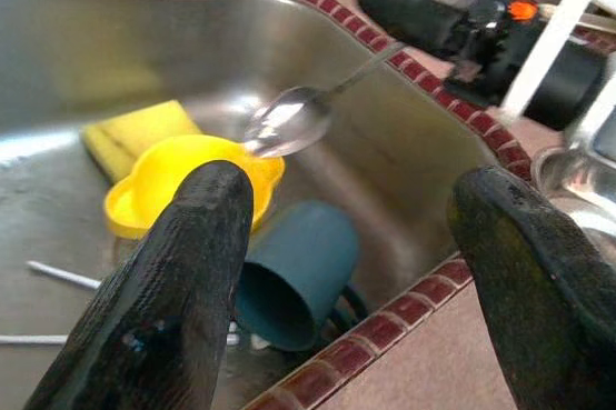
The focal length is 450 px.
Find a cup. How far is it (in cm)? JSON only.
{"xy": [301, 256], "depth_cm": 30.1}
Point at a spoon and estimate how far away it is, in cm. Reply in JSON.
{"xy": [297, 119], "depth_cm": 33.9}
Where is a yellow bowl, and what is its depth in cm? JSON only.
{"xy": [133, 202], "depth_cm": 32.4}
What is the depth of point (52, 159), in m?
0.371
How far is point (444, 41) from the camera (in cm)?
23.5
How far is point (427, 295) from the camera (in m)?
0.204
